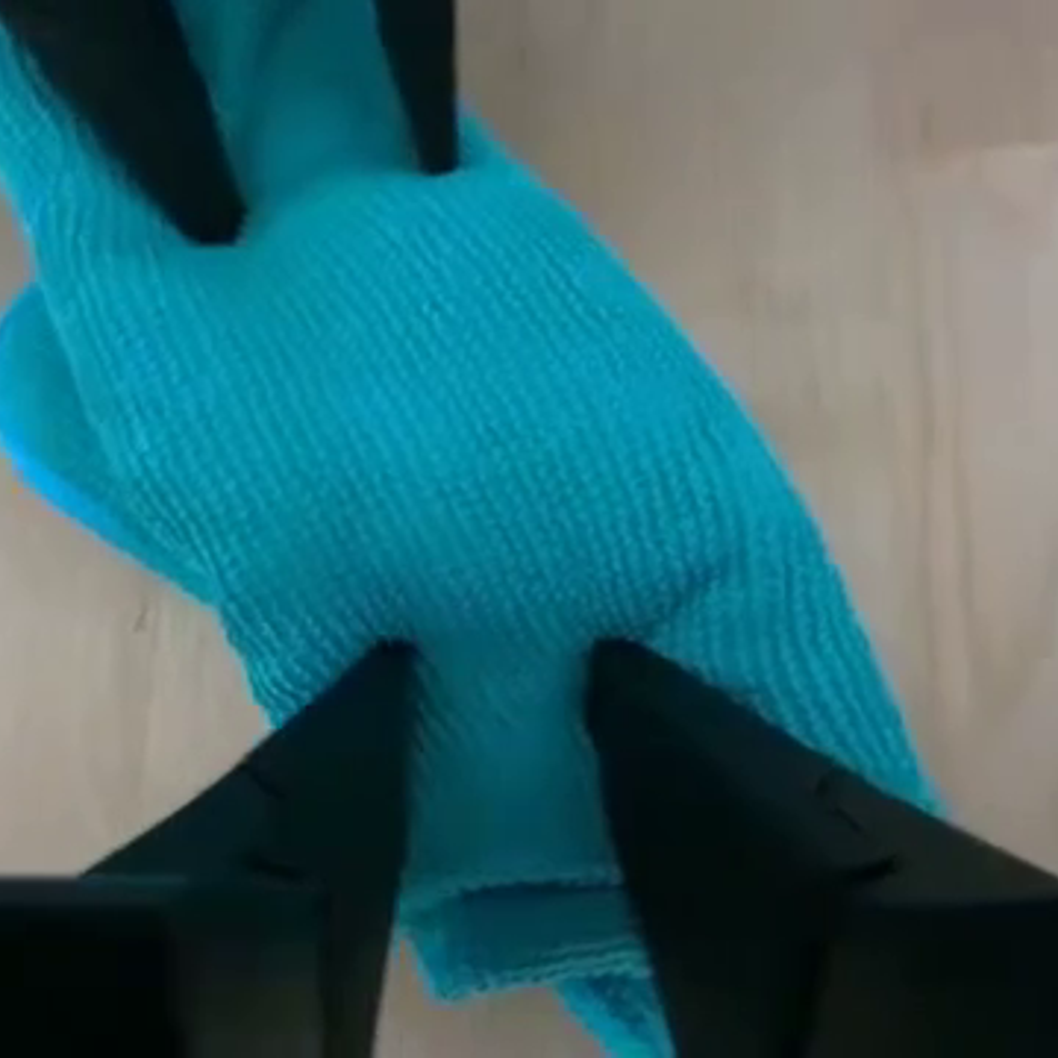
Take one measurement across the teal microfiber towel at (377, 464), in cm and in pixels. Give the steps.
Real size ≈ 5.8 cm
Edges: (207, 600), (623, 269)
Size in the image = sqrt((623 - 207)^2 + (600 - 269)^2) = 532 px
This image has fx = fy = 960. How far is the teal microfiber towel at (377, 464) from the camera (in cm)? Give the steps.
Distance = focal length * real size / size in the image = 960 * 5.8 / 532 = 10.5 cm
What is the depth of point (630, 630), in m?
0.099
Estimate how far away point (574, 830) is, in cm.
9.8
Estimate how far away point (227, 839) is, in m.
0.063
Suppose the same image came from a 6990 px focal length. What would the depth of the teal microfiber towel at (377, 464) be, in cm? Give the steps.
Distance = focal length * real size / size in the image = 6990 * 5.8 / 532 = 76.2 cm
